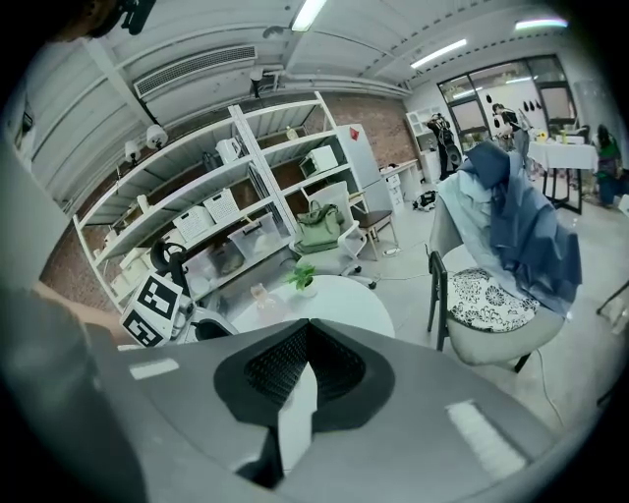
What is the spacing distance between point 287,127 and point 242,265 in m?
1.488

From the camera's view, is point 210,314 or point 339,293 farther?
point 339,293

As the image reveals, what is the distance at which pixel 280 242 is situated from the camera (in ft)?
4.424

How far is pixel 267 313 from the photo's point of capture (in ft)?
1.175

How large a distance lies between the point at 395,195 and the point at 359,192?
35.11 inches

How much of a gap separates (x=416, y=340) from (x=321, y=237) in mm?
956

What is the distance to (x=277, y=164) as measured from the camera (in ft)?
5.833

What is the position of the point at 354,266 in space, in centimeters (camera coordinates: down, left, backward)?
(19.3, -40.9, -144.9)

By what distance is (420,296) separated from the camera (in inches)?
35.36

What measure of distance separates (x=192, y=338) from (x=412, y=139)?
4.987m

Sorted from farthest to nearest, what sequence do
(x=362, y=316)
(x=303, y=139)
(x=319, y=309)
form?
(x=303, y=139) → (x=319, y=309) → (x=362, y=316)

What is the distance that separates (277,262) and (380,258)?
1317mm

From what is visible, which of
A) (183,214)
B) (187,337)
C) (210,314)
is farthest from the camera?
(183,214)

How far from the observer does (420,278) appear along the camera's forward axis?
102.4cm

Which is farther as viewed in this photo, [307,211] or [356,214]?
[307,211]

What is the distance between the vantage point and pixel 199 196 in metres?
1.331

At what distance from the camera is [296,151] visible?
5.286 feet

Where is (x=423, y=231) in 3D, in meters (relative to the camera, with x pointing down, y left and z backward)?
(-0.190, -1.296, -1.521)

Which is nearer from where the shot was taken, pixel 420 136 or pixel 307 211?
pixel 307 211

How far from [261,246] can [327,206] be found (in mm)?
673

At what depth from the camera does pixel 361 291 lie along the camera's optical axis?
1.128ft

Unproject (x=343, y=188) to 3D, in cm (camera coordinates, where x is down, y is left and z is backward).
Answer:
(-45.5, -23.2, -108.5)

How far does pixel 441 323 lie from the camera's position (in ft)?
1.103
